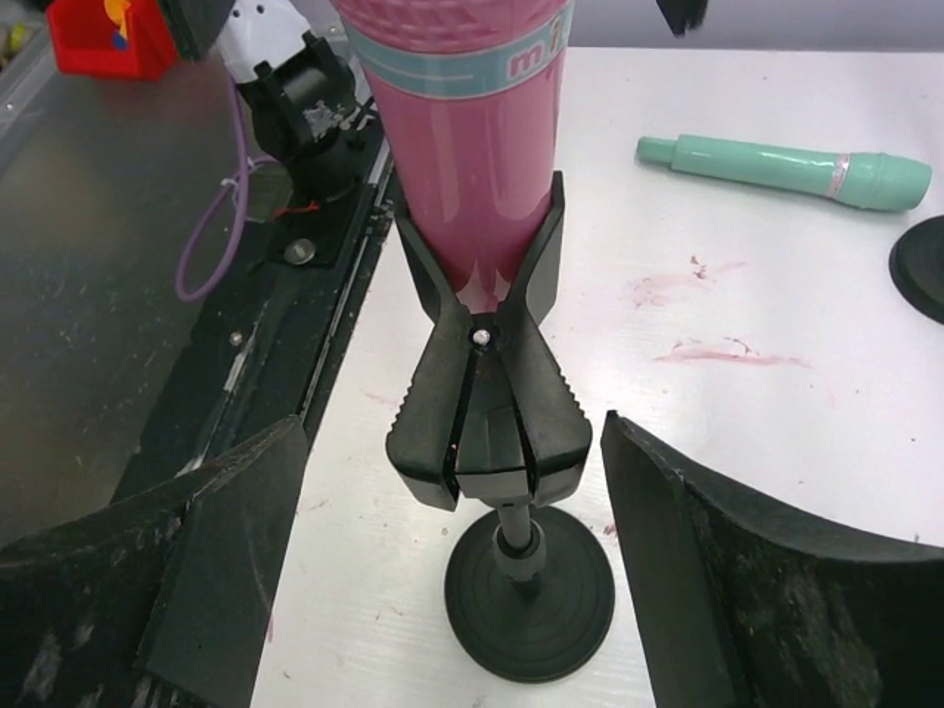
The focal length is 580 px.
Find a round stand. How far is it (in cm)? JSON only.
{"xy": [533, 633], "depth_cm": 35.8}
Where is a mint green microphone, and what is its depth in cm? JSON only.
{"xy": [866, 180], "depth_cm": 47.1}
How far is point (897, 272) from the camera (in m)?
0.46
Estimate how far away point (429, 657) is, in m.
0.37
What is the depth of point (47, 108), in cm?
71.9
